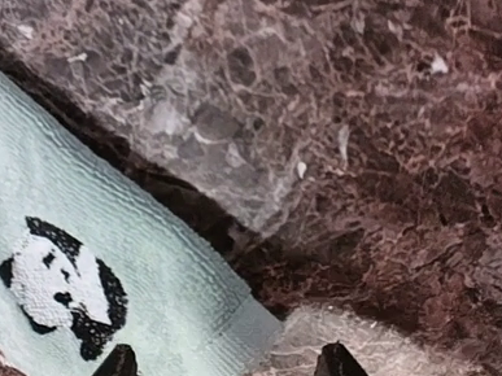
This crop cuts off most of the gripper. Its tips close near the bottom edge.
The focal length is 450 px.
[request] How far are the tips of the gripper jaws from the towel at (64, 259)? (Unit: centimeters) Leave out the unit.
[reply] 7.8
